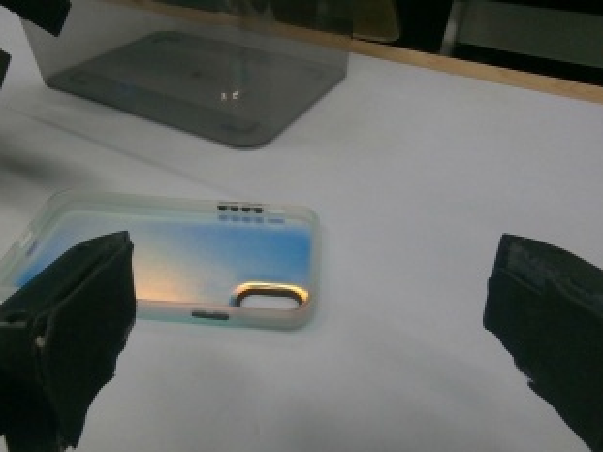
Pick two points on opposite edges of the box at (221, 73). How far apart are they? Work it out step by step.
Physical span ≈ 24.8 cm
Edge pixels: (43, 73), (344, 73)
Apparent span = 344 - 43 = 301 px
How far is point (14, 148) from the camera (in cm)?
28.7
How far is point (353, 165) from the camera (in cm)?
26.8
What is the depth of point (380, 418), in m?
0.151
